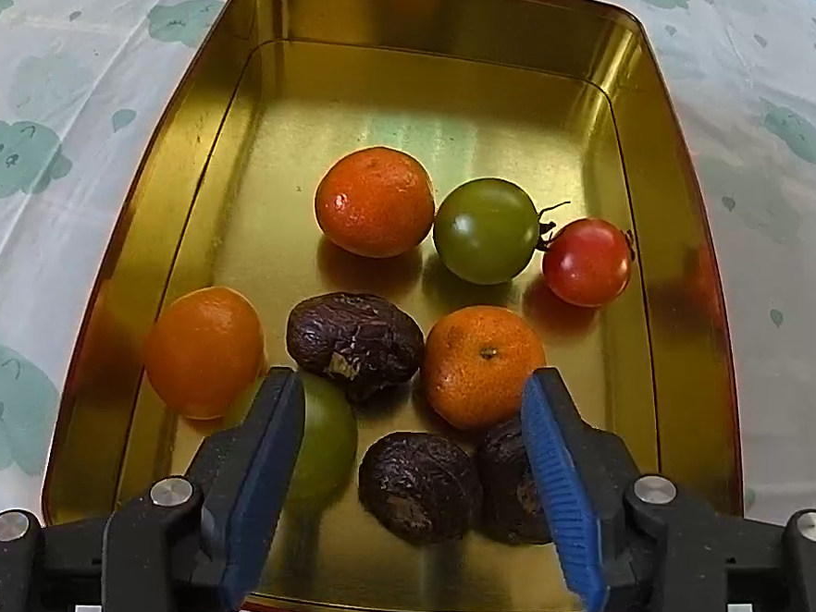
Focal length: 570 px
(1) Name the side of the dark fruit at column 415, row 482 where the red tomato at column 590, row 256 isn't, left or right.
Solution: left
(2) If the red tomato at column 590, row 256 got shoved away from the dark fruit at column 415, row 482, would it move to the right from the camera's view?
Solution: yes
